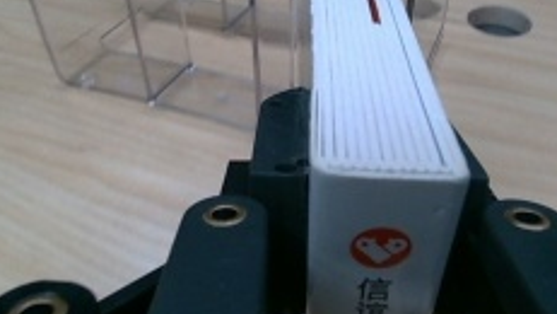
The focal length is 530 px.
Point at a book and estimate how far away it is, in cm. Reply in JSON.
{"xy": [377, 92], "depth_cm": 7.9}
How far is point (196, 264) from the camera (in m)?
0.063
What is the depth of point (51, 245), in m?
0.263
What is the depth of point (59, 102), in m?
0.353
